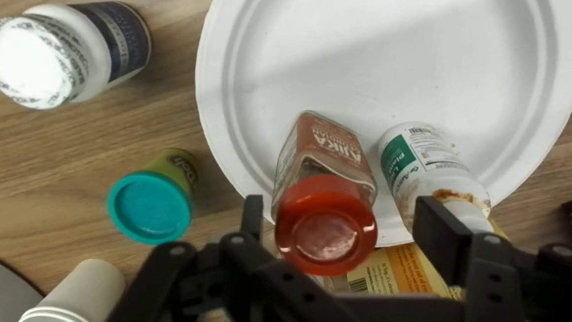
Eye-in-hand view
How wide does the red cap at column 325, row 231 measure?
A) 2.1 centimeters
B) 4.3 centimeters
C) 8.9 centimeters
B) 4.3 centimeters
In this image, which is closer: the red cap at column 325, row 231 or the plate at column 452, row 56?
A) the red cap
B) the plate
A) the red cap
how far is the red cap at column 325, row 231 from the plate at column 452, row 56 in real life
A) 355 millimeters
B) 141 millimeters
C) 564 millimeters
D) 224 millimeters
B) 141 millimeters
